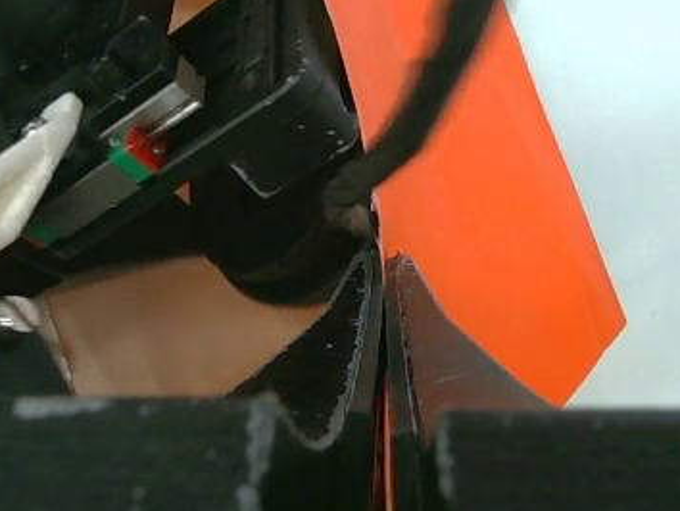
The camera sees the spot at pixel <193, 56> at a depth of 15.4 cm.
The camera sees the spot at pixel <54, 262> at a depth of 20.0 cm.
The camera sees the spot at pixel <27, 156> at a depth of 12.9 cm.
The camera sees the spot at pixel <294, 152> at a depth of 14.7 cm.
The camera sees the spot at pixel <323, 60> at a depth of 14.1 cm.
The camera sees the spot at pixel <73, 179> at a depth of 13.9 cm.
